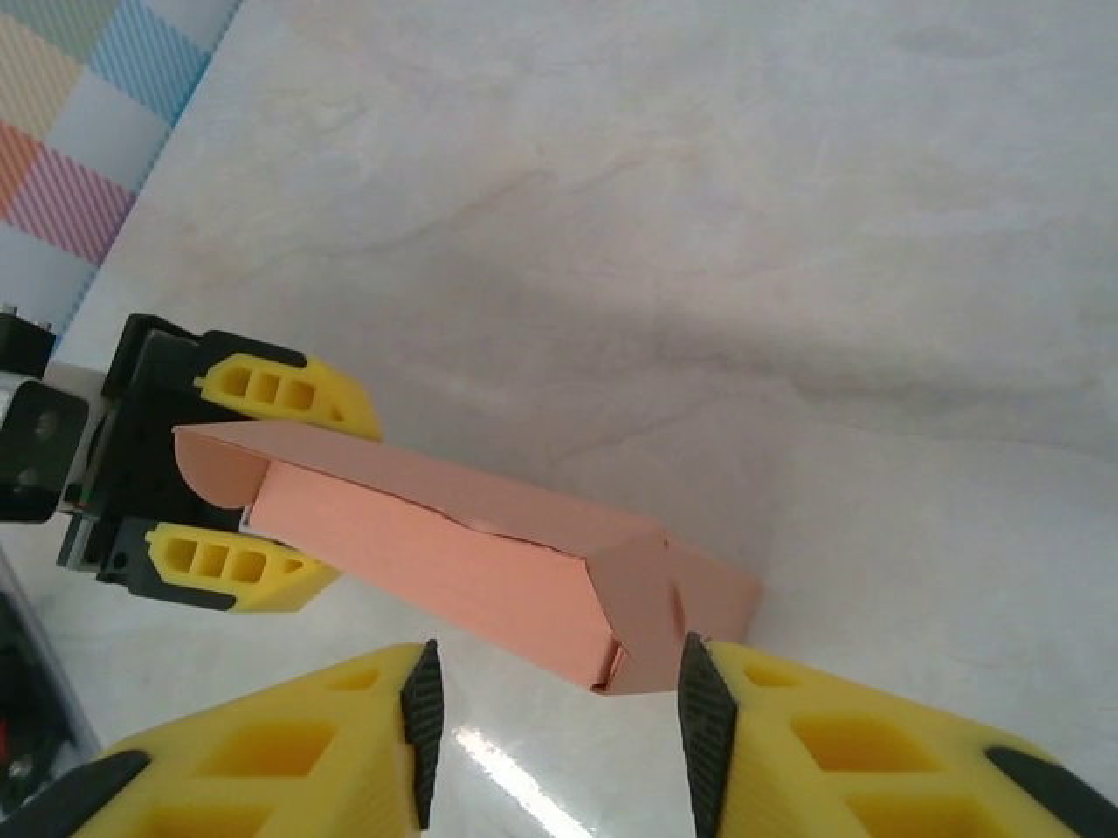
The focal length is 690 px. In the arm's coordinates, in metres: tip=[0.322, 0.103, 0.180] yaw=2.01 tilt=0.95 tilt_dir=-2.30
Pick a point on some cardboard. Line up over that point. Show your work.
Cardboard: pixel (631, 589)
Going straight down, the gripper lands at: (806, 691)
Gap right in the picture ≈ -0.014 m
Gap up in the picture ≈ 0.021 m
Picture right, in the arm's axes = (cos(yaw), sin(yaw)) = (cos(2.01), sin(2.01)) = (-0.425, 0.905)
Picture up, in the arm's axes = (-sin(yaw), cos(yaw)) = (-0.905, -0.425)
Move = gap right * picture right + gap up * picture up = -0.014 * (-0.425, 0.905) + 0.021 * (-0.905, -0.425) = (-0.013, -0.022) m
Goal = tip + move = (0.322, 0.103) + (-0.013, -0.022) = (0.309, 0.081) m
Distance to move = sqrt((-0.013)^2 + (-0.022)^2) = 0.026 m
Lined up already (within 0.02 m)? 0.026 >= 0.02, so no
